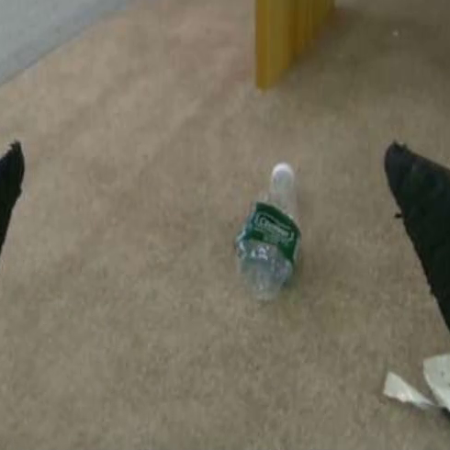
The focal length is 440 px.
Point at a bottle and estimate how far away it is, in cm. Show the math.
Position in the image: (268, 248)
Edge pixels: (241, 231), (299, 231)
Size in the image = 299 - 241 = 58 px
Actual size ≈ 7.1 cm
Depth = focal length * actual size / size in the image = 440 * 7.1 / 58 = 53.9 cm
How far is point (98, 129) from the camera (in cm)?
83.2
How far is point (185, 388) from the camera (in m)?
0.446
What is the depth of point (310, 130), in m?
0.725
